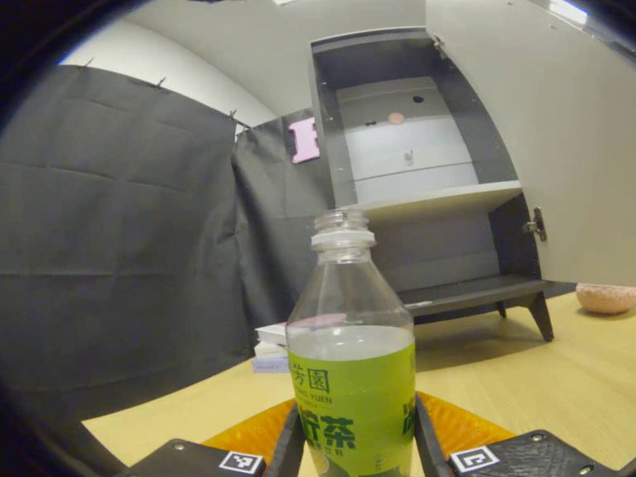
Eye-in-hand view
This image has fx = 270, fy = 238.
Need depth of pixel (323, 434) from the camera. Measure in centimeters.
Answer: 8.4 cm
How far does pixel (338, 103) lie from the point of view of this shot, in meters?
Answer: 0.796 m
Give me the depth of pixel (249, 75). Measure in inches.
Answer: 81.9 in
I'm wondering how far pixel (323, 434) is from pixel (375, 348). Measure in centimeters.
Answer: 5.4 cm
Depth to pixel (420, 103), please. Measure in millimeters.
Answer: 722 mm
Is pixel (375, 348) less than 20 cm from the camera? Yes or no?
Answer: Yes
